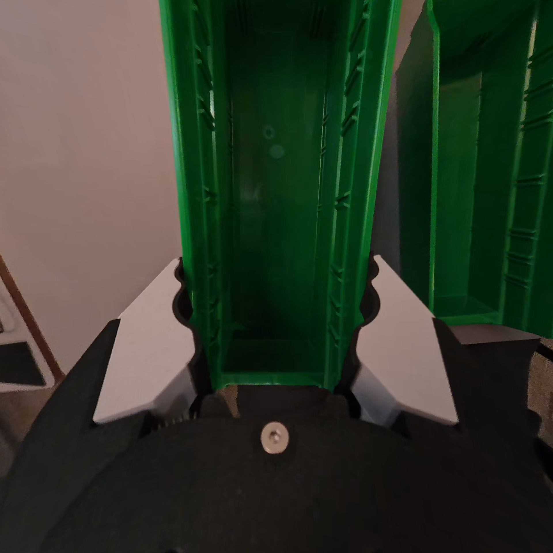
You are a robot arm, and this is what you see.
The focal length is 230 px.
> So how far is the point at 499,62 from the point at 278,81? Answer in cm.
21.7 cm
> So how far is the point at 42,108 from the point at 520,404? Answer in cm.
81.1 cm
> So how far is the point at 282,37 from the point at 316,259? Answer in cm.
16.9 cm
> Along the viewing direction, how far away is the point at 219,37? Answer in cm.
15.2 cm
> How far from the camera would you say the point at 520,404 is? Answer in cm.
36.4 cm
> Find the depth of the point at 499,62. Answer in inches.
8.5 in
